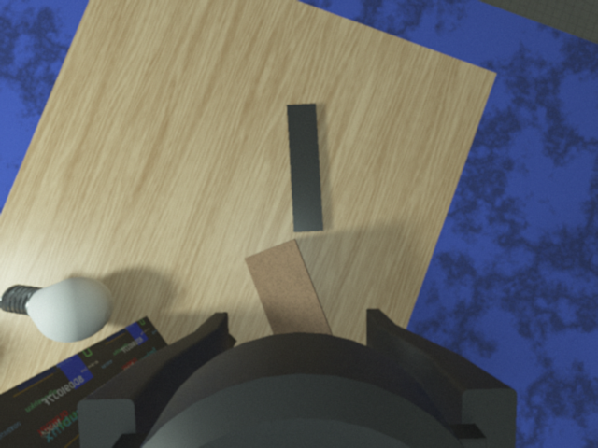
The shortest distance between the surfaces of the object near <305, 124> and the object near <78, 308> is 0.181m.
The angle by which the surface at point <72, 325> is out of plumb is 55 deg.
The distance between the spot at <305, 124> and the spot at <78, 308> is 0.261m.
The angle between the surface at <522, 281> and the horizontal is 0 deg.
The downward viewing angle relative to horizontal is 88 deg.
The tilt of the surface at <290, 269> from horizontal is 51 deg.
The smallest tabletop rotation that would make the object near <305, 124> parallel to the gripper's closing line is 88 deg.
